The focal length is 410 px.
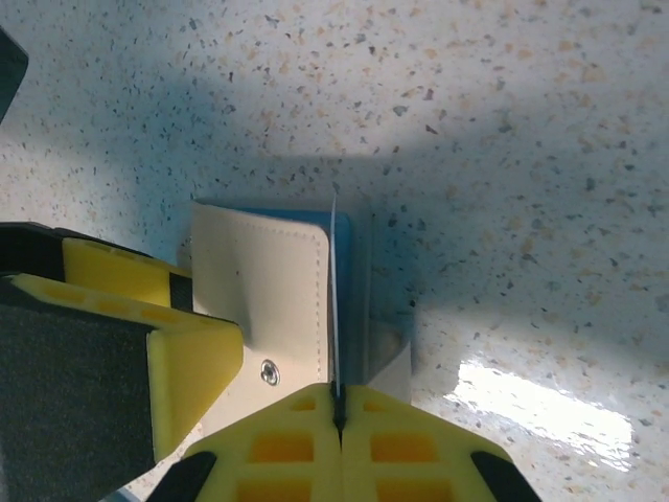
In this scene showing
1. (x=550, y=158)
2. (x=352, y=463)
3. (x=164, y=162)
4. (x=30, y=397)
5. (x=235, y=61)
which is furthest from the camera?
(x=164, y=162)

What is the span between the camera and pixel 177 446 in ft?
0.34

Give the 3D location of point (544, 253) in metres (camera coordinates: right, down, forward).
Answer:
(0.057, 0.000, 0.112)

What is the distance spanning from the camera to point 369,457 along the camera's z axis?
0.06 metres

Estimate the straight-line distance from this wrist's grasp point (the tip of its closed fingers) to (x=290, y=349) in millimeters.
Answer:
35

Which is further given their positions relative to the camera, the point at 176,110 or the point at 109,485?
the point at 176,110

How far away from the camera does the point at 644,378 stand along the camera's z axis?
105 mm

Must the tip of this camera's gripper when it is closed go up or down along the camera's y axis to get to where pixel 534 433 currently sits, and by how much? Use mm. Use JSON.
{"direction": "down", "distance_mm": 19}

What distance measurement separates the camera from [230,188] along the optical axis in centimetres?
16.6

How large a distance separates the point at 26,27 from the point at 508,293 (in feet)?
0.91

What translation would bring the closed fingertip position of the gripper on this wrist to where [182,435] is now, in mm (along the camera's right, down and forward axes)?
(-42, 13, 13)

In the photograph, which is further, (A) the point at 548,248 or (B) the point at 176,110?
(B) the point at 176,110

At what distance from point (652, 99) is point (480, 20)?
47 millimetres

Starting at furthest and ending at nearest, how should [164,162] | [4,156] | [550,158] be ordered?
[4,156] → [164,162] → [550,158]

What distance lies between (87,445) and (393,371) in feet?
0.27

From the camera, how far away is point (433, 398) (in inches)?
5.34

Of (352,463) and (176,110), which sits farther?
(176,110)

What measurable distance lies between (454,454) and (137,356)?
7.3 cm

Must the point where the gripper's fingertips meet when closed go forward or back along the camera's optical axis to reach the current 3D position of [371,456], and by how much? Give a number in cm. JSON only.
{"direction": "back", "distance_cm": 2.7}

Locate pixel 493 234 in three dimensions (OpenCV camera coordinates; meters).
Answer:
(0.046, -0.006, 0.118)

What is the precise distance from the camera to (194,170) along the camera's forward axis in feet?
0.57

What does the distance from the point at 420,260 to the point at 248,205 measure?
0.240ft

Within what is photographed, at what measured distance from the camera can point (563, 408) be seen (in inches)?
4.56

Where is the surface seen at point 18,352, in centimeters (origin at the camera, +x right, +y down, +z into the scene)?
(-6.6, 2.0, 8.5)

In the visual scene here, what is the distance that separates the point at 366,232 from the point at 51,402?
0.317 feet

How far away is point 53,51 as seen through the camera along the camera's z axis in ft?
0.70

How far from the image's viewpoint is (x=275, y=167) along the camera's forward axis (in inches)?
6.03
